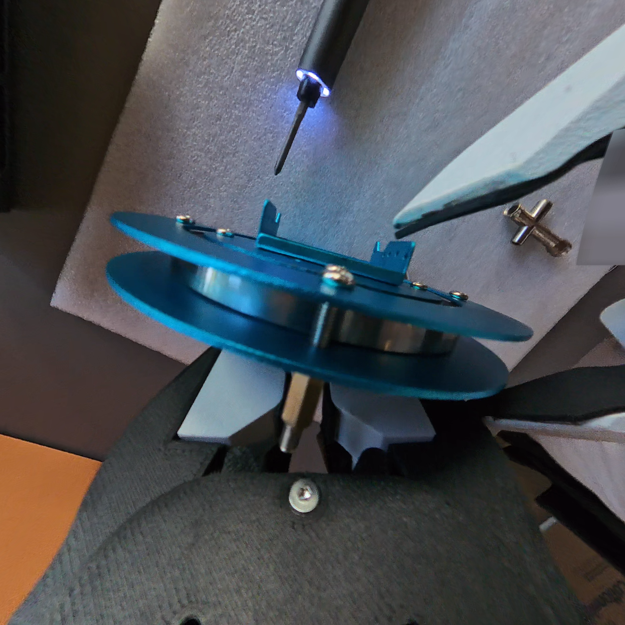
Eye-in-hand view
Q: Estimate depth: the surface at column 408, row 199. Answer in inches. Leave out the unit.
A: 5.7
Q: Estimate depth: the blue two-disc wheel at column 304, row 345. Answer in inches. Leave out the unit.
A: 2.0
Q: Estimate depth: the cross-shaped metal wrench at column 534, row 230. Answer in inches. Leave out the unit.
A: 6.1
Q: Estimate depth: the grey foam mat at column 202, row 135. Answer in inches. Leave out the unit.
A: 4.9
Q: Estimate depth: the surface at column 560, row 540. Answer in inches. Leave out the unit.
A: 62.8
